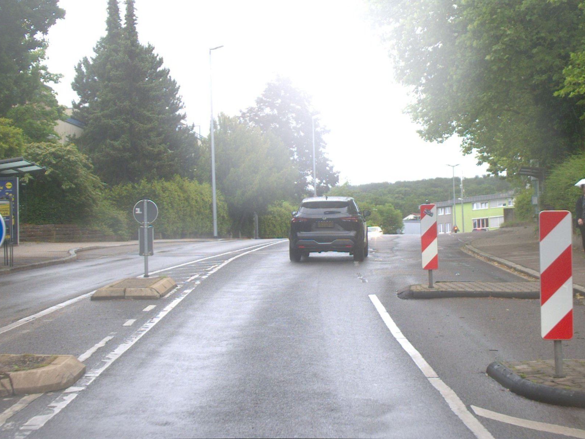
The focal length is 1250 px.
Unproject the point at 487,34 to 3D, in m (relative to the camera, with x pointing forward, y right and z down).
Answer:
(36.09, 5.59, -5.26)

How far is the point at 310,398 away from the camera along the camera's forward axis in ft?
32.1

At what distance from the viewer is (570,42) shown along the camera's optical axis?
41.4 metres

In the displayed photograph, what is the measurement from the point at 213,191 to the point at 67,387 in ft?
210

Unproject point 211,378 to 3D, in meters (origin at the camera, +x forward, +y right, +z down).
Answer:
(10.49, -0.68, 1.32)

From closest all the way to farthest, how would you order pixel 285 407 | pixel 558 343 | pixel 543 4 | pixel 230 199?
pixel 285 407 → pixel 558 343 → pixel 543 4 → pixel 230 199

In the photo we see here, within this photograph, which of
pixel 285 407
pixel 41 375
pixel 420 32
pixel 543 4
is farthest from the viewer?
pixel 420 32

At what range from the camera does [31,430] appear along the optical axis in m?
8.25

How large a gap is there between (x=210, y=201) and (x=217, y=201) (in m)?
2.30

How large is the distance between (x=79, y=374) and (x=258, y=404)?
5.56 ft

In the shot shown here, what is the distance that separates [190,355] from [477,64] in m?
28.1

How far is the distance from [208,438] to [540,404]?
292 centimetres

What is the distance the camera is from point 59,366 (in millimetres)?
10140

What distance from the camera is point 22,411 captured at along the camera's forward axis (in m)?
9.86

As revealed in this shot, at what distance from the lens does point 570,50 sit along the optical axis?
125ft

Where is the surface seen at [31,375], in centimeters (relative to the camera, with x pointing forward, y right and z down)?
(995, -208, 123)

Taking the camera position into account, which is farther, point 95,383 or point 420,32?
point 420,32

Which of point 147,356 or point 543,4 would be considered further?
point 543,4

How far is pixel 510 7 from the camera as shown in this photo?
40.5 metres

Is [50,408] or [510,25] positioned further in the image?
[510,25]

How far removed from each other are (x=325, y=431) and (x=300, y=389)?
175 cm

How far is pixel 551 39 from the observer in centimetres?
4214

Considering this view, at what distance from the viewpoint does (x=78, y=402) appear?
9445 millimetres
